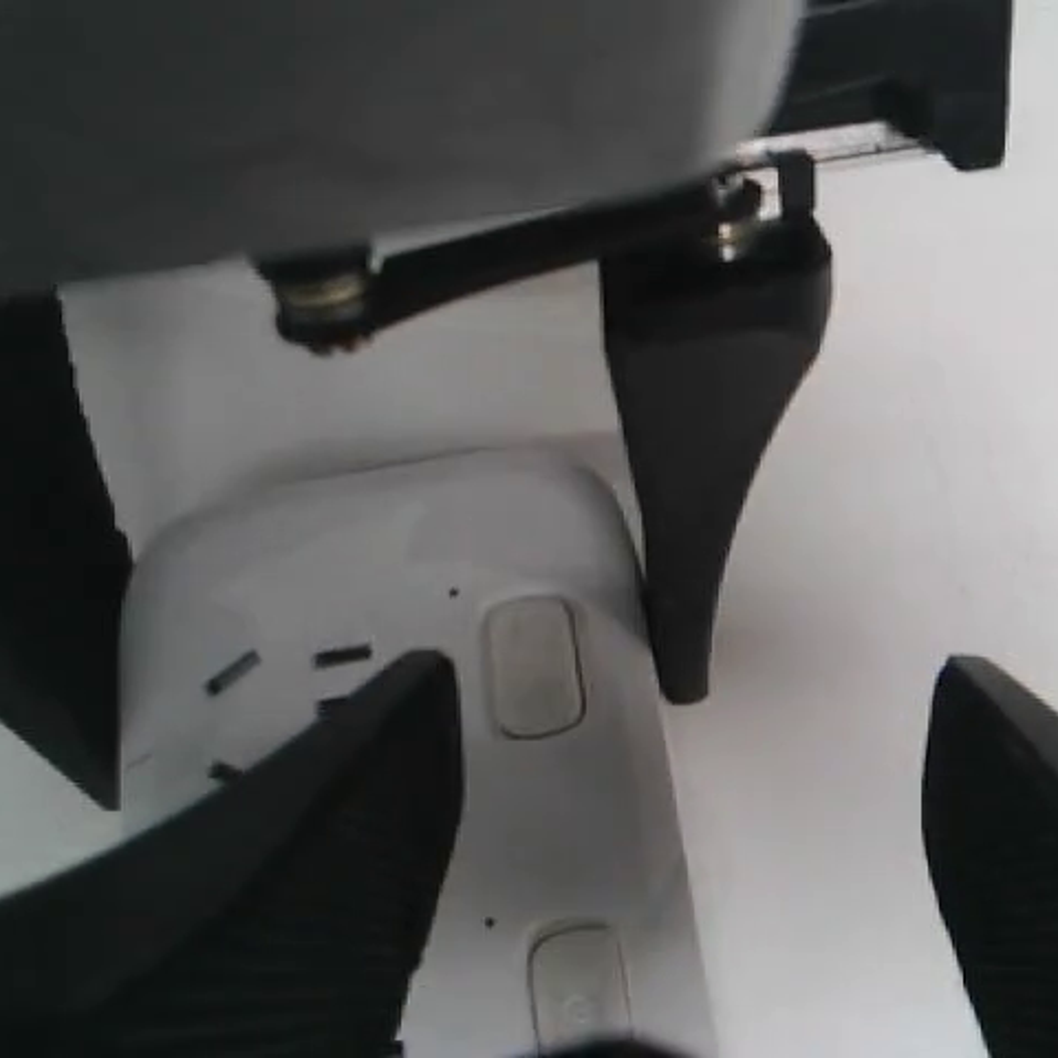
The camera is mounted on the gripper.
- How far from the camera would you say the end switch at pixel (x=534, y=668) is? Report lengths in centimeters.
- around 15.0 cm
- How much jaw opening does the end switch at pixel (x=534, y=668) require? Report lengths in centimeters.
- around 1.3 cm
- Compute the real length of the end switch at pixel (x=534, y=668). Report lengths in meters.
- around 0.019 m
